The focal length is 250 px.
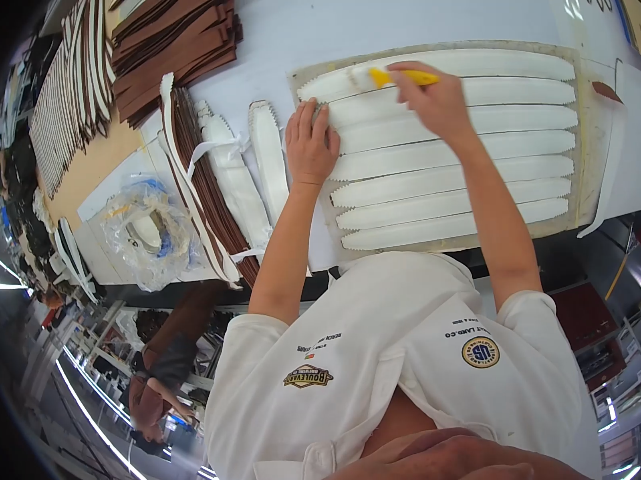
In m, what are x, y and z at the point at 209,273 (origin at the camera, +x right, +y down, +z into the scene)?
(-0.343, 0.103, 0.704)

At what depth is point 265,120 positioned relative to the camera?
41.0 centimetres

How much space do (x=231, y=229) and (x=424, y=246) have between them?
434mm

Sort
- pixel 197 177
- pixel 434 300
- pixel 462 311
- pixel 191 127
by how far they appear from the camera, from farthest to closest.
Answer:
pixel 197 177, pixel 191 127, pixel 434 300, pixel 462 311

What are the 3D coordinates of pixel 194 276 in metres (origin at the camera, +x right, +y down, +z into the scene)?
(-0.407, 0.116, 0.712)

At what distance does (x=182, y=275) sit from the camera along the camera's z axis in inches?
28.03

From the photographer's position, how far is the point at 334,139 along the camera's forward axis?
1.342 ft

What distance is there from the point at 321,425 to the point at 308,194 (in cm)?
36.2

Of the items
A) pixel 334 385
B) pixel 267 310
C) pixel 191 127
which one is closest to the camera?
pixel 334 385

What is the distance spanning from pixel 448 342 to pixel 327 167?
1.122 feet

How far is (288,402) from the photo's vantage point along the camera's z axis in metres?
0.19

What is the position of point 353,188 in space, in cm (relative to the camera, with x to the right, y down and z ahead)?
(6.4, -10.2, 47.9)

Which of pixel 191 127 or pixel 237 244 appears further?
pixel 237 244

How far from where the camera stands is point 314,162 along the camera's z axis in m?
0.41

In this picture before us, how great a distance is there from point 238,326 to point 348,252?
32.5 centimetres

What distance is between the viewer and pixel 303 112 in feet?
1.25

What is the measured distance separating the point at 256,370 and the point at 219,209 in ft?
1.22

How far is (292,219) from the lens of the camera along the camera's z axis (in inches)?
16.79

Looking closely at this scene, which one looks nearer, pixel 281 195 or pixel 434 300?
pixel 434 300

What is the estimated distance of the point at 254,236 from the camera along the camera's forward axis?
0.56 m

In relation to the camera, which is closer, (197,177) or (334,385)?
(334,385)

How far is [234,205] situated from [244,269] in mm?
158

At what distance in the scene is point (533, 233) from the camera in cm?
42.3
